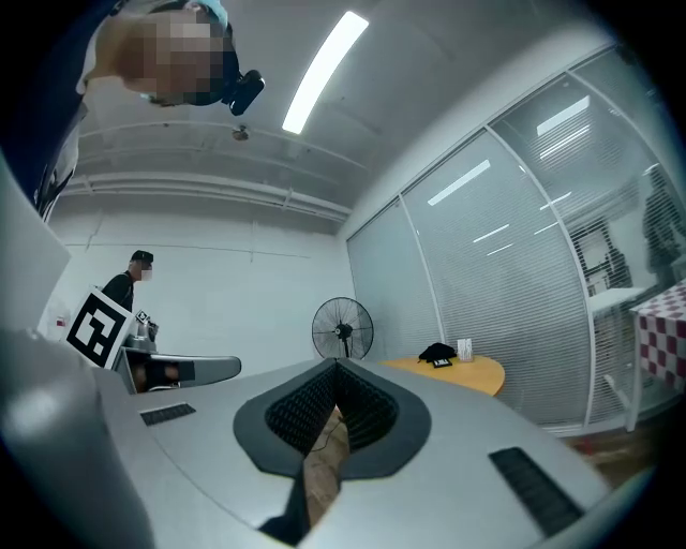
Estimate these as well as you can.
How far from the camera would you say the surface at (264, 138) is? [m] Just the number.
1.67

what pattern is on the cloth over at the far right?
red and white checks

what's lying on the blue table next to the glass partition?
the table's yellow-orange, not blue; there's a black item and a small white one on it

Determine whether the surface at (190, 282) is positioned at a distance of less than 3.4 meters from the camera.
yes

Which of the surface at (434, 309) and the surface at (332, 219) is at the greater distance from the camera?
surface at (332, 219)

What is the distance between the camera and the table at pixel (477, 374)? [m] Just the number.
0.56

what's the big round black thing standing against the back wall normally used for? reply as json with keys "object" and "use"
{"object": "fan", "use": "blowing air to cool a room"}

